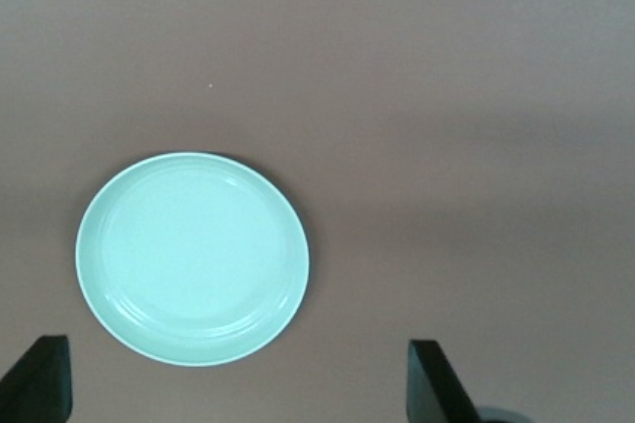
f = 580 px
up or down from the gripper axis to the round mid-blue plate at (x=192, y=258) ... down
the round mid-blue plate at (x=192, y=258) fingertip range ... 0.354 m
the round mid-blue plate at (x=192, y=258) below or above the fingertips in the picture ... above
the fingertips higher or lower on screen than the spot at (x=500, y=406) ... higher
